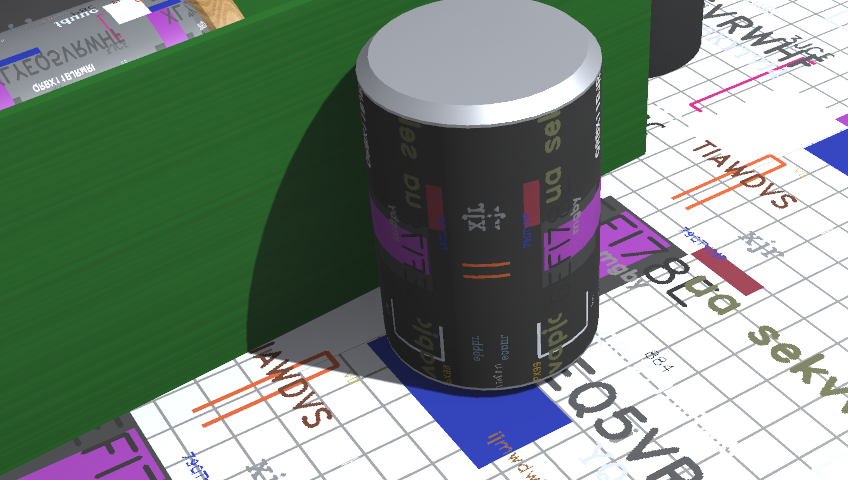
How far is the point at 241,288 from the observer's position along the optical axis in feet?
1.481

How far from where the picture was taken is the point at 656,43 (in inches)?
22.96

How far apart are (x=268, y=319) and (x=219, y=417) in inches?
1.60

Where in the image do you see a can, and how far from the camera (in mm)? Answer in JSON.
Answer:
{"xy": [485, 188], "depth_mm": 389}

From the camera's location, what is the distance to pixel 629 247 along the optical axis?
0.499 metres

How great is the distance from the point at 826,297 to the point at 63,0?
33.7 centimetres

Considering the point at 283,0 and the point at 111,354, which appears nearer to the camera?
the point at 111,354

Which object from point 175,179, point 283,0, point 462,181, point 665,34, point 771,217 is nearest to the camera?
point 462,181

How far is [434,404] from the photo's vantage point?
440 millimetres

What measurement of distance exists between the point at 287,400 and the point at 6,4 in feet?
0.765

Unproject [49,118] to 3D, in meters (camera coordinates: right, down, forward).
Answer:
(-0.105, -0.034, 0.379)

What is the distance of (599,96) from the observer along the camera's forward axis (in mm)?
401

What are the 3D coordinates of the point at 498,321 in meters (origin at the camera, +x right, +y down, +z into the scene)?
(0.023, 0.025, 0.420)

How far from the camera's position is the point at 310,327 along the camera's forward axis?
475 millimetres

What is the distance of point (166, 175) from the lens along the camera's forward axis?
16.20 inches

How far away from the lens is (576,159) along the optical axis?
15.66 inches

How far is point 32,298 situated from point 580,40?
181mm

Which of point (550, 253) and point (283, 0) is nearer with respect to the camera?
point (550, 253)
